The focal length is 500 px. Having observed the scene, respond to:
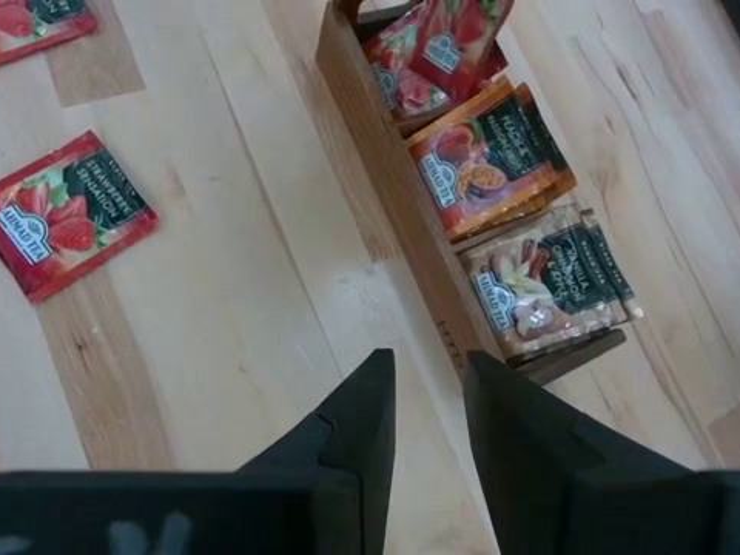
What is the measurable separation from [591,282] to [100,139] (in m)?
0.280

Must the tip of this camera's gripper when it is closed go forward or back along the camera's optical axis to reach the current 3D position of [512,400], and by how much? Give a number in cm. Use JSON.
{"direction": "back", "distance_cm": 2.9}

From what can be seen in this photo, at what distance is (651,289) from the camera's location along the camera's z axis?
0.352 meters

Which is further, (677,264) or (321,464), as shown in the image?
(677,264)

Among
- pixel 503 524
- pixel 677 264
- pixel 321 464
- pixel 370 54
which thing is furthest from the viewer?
pixel 677 264

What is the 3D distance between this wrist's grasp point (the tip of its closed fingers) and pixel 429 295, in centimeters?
19.3

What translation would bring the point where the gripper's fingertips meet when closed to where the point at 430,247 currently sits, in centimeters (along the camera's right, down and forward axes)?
(2.0, -3.6, 16.8)

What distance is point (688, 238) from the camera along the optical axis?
1.216ft

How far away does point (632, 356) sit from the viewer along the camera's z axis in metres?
0.336

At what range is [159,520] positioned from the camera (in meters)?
0.037

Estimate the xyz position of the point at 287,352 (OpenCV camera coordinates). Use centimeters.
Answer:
(-4.6, 4.2, 28.2)

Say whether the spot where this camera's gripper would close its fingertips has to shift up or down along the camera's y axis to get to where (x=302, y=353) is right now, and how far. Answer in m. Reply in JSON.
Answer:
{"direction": "down", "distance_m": 0.024}

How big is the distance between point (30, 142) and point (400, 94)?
208 millimetres

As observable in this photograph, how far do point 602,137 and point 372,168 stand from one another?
18.8cm

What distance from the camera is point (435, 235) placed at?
10.61 inches

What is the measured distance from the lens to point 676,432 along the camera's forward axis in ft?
1.083

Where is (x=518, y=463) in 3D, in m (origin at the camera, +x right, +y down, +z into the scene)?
(0.022, 0.028, 0.074)

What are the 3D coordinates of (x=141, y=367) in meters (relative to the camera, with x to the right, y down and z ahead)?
(-0.119, 0.047, 0.263)

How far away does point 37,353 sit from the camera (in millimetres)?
253

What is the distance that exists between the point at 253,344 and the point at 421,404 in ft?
0.338

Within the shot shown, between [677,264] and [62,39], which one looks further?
[677,264]

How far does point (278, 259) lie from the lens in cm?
29.3

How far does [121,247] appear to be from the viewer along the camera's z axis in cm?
27.2

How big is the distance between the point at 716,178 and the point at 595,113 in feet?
0.378

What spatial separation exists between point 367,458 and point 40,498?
36mm

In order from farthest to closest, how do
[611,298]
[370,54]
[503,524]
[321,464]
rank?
[370,54] → [611,298] → [503,524] → [321,464]
